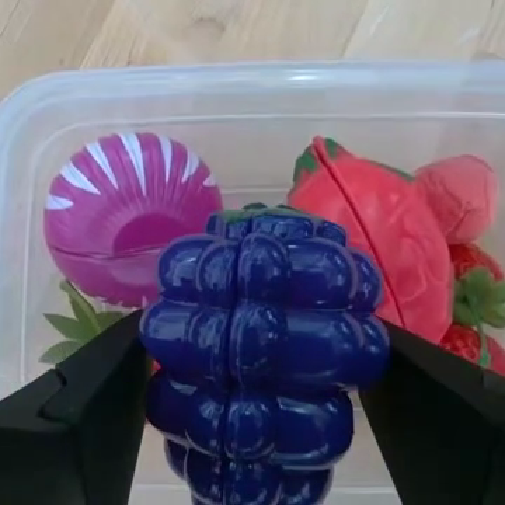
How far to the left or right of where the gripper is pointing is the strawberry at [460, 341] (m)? right by 0.063 metres
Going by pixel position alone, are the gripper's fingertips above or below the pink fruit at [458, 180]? below
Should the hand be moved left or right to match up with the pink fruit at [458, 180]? right
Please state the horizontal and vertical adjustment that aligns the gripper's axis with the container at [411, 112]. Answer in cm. right by 5.0 centimetres; up by 5.0 centimetres
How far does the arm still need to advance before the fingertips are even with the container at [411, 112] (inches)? 2.0 inches
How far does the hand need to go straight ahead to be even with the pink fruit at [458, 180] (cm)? 4.4 centimetres
